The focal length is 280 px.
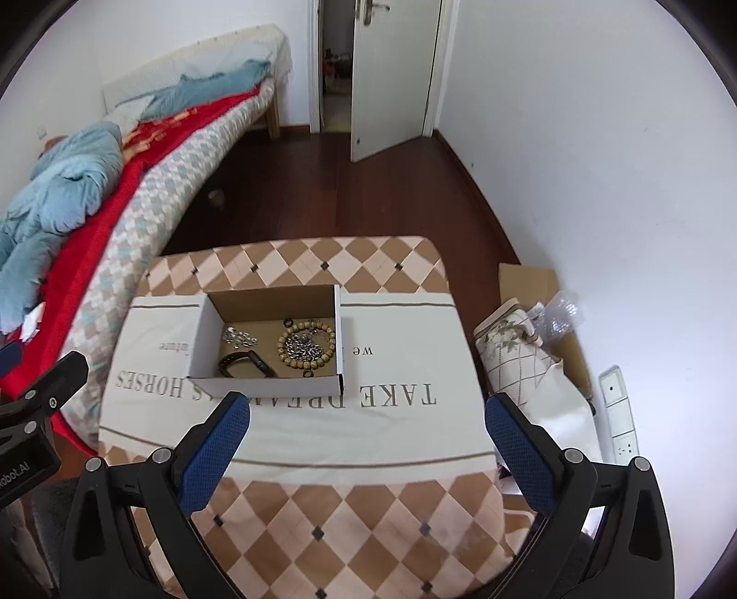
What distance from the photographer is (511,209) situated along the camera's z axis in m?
1.051

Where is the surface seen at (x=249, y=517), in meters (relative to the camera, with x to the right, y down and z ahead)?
(-0.135, 0.236, 0.247)

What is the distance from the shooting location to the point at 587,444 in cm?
49.4

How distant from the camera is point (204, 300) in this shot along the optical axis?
0.326 meters

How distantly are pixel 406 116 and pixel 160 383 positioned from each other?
2014mm

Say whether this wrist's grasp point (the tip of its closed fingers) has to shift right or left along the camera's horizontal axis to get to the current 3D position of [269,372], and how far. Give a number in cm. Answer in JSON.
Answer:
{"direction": "left", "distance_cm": 11.9}

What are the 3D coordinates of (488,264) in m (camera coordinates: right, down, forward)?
(0.528, -0.211, 1.133)

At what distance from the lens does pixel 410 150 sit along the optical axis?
1.699 meters

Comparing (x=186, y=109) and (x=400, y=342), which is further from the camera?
(x=186, y=109)

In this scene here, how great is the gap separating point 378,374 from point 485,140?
1.386m

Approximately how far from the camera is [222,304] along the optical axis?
1.162 ft

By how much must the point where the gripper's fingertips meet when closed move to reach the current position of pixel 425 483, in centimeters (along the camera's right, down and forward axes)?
(6.9, 16.1, 15.6)

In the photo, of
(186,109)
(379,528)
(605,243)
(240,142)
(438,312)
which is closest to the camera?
(379,528)

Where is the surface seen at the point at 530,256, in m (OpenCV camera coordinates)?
(0.631, -0.220, 0.948)

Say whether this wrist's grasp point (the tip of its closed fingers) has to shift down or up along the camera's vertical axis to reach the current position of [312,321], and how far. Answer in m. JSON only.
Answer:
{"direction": "up", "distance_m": 0.026}

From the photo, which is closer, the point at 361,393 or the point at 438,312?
the point at 361,393

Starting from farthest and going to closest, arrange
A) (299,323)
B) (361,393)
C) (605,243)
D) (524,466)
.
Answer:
(605,243), (299,323), (361,393), (524,466)

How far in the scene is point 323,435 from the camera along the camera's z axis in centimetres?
31.4

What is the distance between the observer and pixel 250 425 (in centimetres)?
31.2

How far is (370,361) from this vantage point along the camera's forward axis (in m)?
0.371

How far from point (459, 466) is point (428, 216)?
1.196 metres

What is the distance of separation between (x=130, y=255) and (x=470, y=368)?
28.06 inches

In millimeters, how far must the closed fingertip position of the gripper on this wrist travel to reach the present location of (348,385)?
229

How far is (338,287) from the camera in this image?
13.63 inches

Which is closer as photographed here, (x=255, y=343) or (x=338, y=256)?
(x=255, y=343)

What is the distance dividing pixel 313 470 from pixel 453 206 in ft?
4.557

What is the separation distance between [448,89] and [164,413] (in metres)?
2.236
